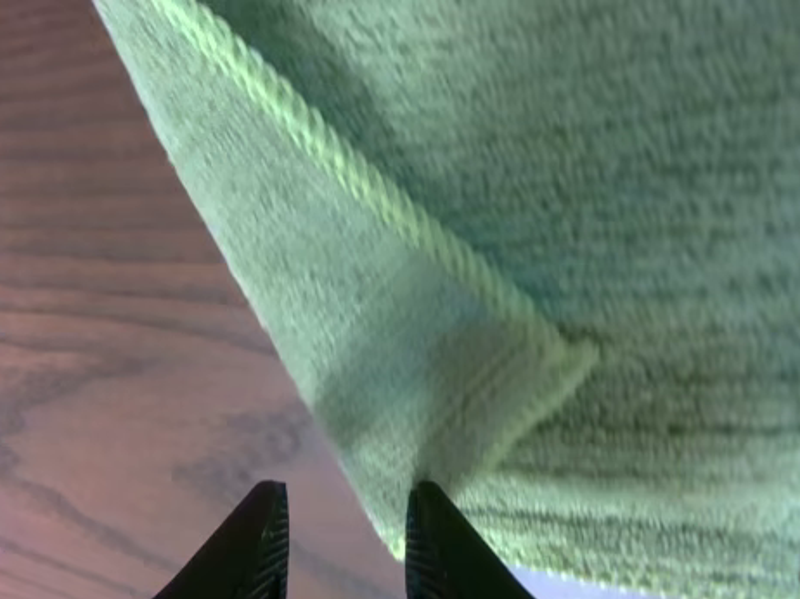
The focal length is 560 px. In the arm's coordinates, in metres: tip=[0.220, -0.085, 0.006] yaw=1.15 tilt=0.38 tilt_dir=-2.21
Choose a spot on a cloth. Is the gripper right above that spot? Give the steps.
Cloth: at (539, 196)
Where the gripper would land: (365, 460)
Offset right in the picture ≈ 0.025 m
Offset up in the picture ≈ 0.053 m
Picture right, in the arm's axes = (cos(yaw), sin(yaw)) = (cos(1.15), sin(1.15)) = (0.408, 0.913)
Picture up, in the arm's axes = (-sin(yaw), cos(yaw)) = (-0.913, 0.408)
Move = offset right * picture right + offset up * picture up = 0.025 * (0.408, 0.913) + 0.053 * (-0.913, 0.408) = (-0.038, 0.044) m
New position = tip + move = (0.220, -0.085) + (-0.038, 0.044) = (0.182, -0.041) m
Length of the move = sqrt((-0.038)^2 + 0.044^2) = 0.058 m
Lined up (within 0.02 m)? 0.058 >= 0.02, so no
